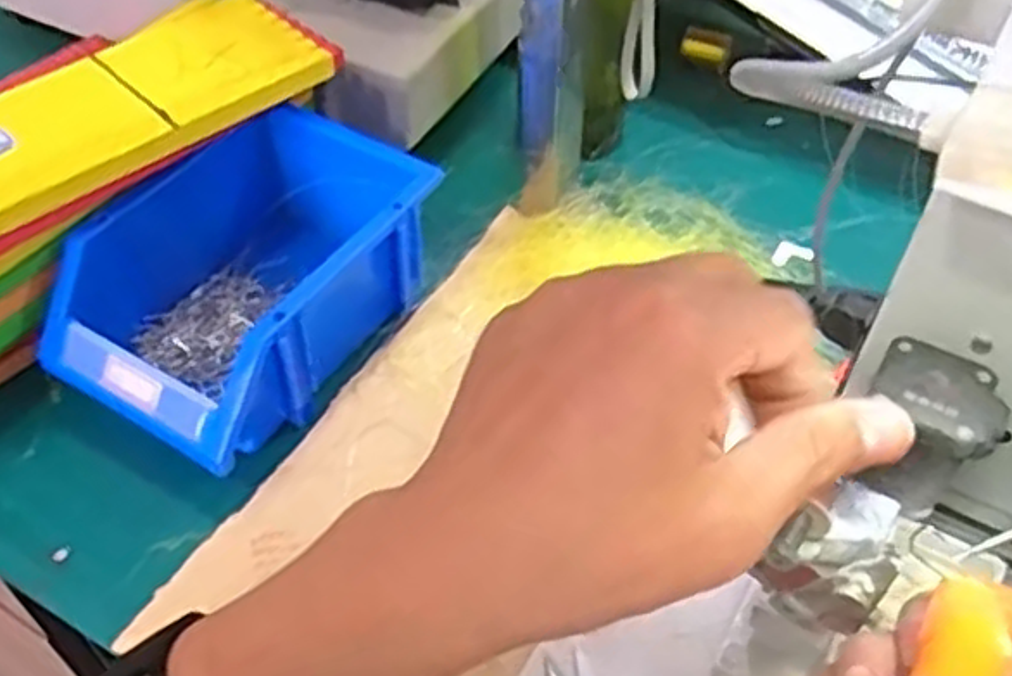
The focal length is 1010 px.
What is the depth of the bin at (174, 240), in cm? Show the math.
Endpoints: (367, 136), (118, 415)
Real size ~ 19.2 cm
Size in pixels = sqrt((367 - 118)**2 + (415 - 136)**2) = 374 px
Depth = focal length * real size / size in pixels = 1010 * 19.2 / 374 = 51.9 cm
